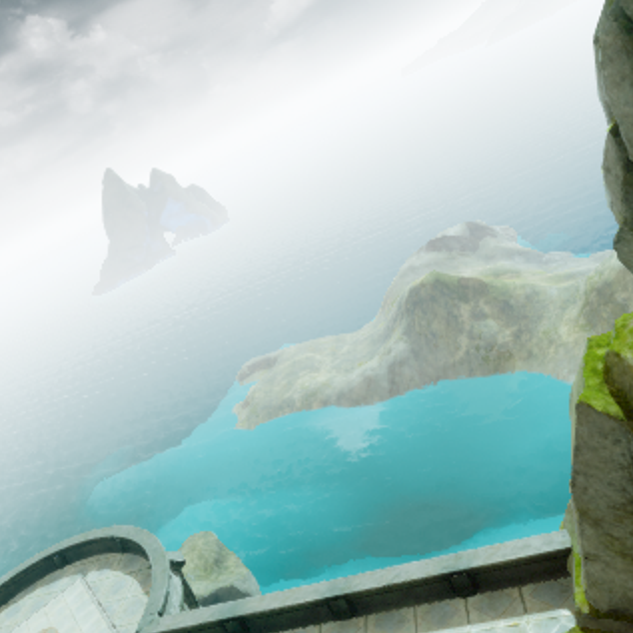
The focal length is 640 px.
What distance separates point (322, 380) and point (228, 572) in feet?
85.2

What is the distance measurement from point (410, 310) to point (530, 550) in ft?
130

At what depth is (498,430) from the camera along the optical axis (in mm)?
50292

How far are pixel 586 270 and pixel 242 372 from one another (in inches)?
1423

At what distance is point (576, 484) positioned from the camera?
655 inches

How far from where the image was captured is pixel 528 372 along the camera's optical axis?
5176 centimetres

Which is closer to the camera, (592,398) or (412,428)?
(592,398)

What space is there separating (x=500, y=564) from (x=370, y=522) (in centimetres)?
3138

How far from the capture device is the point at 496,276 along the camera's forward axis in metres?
65.6

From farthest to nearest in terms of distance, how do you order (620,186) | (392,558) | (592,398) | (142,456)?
(142,456), (392,558), (592,398), (620,186)

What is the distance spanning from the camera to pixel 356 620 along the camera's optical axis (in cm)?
2122

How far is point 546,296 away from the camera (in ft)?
177

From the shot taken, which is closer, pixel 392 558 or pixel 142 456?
pixel 392 558

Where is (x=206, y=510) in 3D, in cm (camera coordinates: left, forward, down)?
(921, 5241, 1503)

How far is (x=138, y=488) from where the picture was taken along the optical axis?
2590 inches

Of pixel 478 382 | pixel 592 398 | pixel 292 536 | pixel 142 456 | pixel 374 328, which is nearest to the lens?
pixel 592 398

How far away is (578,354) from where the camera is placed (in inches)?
1942

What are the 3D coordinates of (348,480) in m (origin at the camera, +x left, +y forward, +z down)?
(-1.84, 54.05, 12.48)

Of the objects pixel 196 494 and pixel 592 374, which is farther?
pixel 196 494

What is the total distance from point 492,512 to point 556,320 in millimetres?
15004

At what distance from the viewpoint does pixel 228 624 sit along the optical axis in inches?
867

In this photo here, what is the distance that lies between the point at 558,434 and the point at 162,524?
33.1 meters

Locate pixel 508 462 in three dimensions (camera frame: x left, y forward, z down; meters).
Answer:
(-12.02, 47.57, 9.22)
